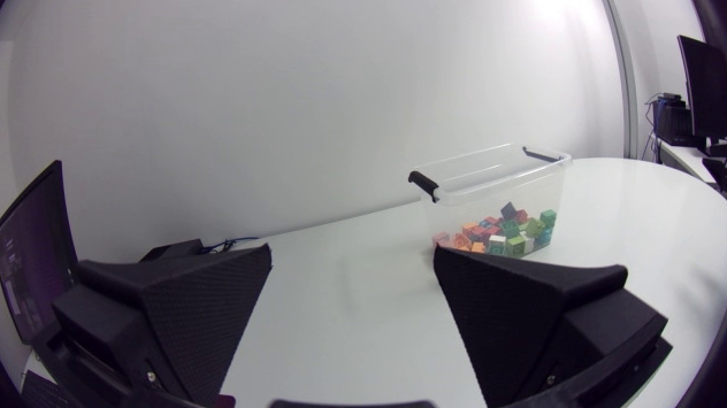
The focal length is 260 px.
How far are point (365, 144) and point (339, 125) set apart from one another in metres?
0.090

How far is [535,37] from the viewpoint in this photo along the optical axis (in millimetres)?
656

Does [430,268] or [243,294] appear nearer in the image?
[243,294]

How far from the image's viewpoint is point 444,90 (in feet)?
2.308

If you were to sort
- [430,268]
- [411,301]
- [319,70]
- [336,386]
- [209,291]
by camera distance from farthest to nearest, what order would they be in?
[319,70], [430,268], [411,301], [336,386], [209,291]

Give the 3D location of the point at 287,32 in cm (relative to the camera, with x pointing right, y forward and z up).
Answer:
(-21.1, 59.3, 47.8)

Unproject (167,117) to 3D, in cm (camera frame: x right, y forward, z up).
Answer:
(-62.3, 62.4, 26.4)

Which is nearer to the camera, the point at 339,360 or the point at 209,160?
the point at 339,360

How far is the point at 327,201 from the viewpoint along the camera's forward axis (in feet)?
2.564

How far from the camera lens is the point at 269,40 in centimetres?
59.5

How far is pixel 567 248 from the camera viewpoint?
1.294 ft

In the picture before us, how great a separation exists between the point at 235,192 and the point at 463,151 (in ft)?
2.387

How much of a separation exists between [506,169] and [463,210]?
26.1 centimetres

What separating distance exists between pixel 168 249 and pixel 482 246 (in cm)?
89.1

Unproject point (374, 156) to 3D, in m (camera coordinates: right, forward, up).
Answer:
(0.032, 0.752, 0.137)

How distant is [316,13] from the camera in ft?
1.909

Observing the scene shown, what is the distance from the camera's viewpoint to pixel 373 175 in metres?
0.770

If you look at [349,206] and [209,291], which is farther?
[349,206]

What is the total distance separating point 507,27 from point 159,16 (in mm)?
1190

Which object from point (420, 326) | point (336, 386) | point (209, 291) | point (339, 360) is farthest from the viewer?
point (420, 326)

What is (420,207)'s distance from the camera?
75.1 centimetres

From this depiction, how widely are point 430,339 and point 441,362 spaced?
0.045 metres

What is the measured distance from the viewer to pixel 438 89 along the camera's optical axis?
701mm
